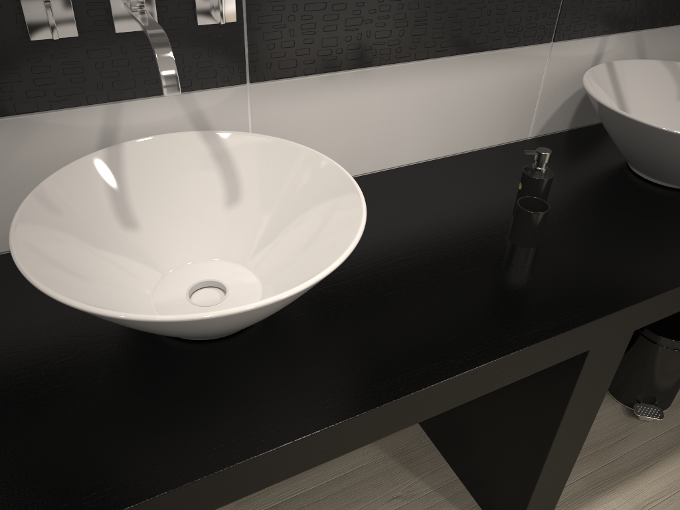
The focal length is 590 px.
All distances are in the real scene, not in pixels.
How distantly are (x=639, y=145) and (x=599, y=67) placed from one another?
34 cm

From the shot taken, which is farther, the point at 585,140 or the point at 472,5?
the point at 585,140

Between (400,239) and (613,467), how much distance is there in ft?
3.69

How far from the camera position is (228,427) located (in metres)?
0.87

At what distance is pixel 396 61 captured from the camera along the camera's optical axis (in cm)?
138

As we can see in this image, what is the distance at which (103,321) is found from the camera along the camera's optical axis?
3.40 ft

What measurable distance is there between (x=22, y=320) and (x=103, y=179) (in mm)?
285

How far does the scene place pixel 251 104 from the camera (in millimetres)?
1267

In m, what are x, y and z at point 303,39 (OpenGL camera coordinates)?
(-0.08, 0.41, -1.24)

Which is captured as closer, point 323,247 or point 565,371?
point 323,247

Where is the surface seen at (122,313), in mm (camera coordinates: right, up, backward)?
(-275, -99, -744)

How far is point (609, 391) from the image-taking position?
2035mm

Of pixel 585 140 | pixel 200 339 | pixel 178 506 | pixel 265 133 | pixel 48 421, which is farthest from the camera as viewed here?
pixel 585 140

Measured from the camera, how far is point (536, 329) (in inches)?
41.9

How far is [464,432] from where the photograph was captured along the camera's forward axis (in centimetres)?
166

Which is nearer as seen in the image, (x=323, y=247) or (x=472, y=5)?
(x=323, y=247)

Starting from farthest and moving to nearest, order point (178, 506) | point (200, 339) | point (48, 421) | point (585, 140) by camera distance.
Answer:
point (585, 140), point (200, 339), point (48, 421), point (178, 506)

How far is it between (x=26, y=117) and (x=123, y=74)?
189 mm

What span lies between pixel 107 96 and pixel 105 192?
188 mm

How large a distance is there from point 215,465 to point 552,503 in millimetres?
1098

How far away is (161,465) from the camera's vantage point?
81 cm

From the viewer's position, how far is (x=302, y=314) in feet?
3.52

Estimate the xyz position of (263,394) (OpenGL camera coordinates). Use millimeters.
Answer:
(-120, -248, -918)
